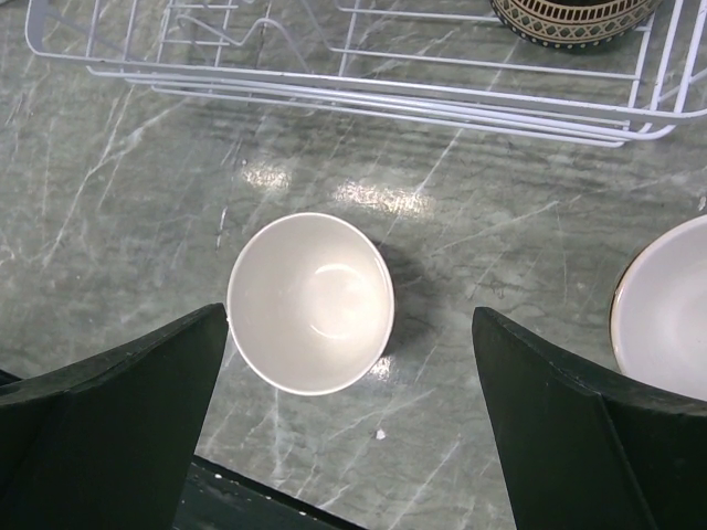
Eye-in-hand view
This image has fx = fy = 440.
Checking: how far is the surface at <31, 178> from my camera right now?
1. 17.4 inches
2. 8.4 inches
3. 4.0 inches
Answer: 1
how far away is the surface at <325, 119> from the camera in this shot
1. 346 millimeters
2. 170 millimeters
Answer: 1
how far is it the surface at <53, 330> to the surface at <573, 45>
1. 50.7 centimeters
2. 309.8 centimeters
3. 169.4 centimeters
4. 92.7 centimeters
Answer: 1
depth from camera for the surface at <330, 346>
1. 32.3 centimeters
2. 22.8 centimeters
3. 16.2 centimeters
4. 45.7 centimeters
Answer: 1
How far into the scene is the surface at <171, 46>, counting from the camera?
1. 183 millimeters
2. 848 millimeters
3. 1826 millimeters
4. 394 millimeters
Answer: 4
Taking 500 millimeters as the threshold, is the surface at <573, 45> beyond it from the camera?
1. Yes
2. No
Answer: 2
